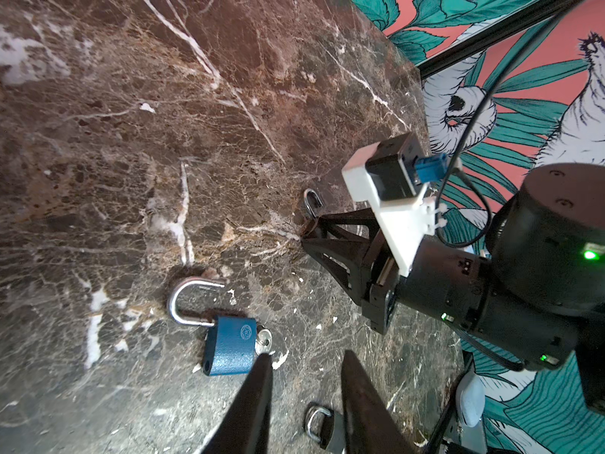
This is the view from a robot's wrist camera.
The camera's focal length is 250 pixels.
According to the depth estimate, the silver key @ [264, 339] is 22 centimeters from the camera.
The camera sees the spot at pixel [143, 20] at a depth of 18 centimeters.
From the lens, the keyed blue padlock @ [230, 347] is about 19 centimeters away.
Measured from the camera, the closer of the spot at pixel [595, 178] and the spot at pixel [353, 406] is the spot at pixel [353, 406].
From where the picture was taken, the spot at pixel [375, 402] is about 7 centimeters away.
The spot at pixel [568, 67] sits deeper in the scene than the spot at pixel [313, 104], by 20 centimeters.
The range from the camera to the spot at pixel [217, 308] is 20 centimeters.
